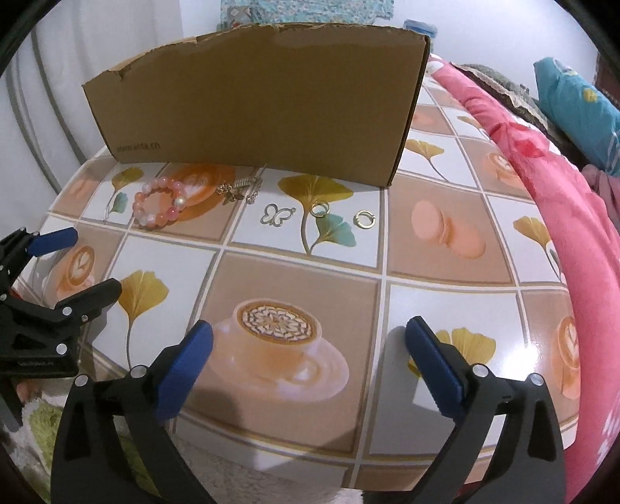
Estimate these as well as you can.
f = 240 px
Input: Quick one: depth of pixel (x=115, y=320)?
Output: 109 millimeters
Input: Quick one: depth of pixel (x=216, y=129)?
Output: 148 millimeters
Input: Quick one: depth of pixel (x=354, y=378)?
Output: 98 millimeters
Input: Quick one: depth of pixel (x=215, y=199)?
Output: 157 millimeters
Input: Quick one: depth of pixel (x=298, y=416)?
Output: 89 millimeters
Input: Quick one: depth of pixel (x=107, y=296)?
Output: 108 millimeters
